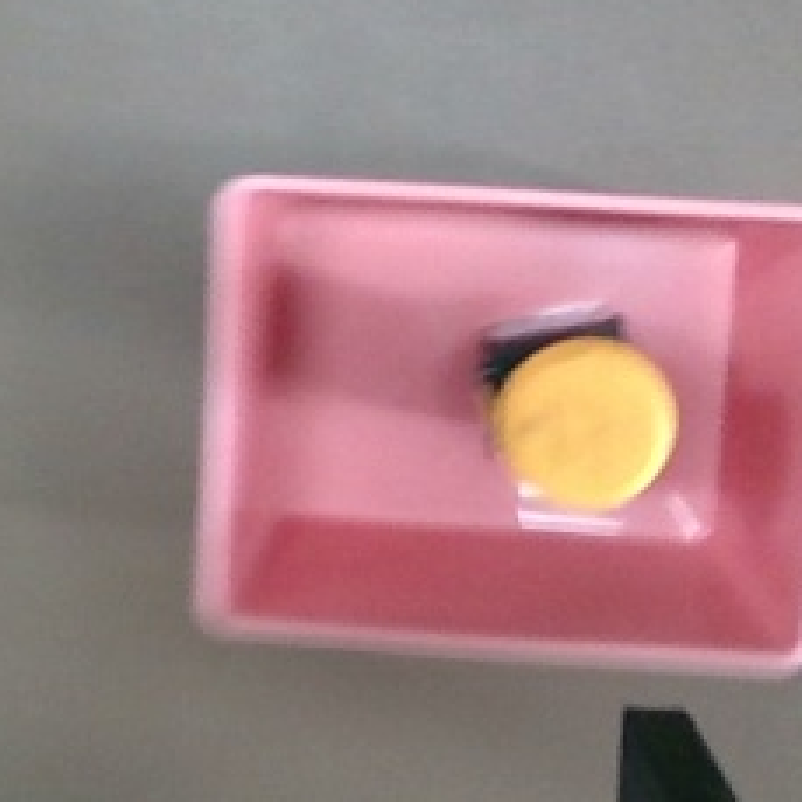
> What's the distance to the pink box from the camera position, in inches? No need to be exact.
15
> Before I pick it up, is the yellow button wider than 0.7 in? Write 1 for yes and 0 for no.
1
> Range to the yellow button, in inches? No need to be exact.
12
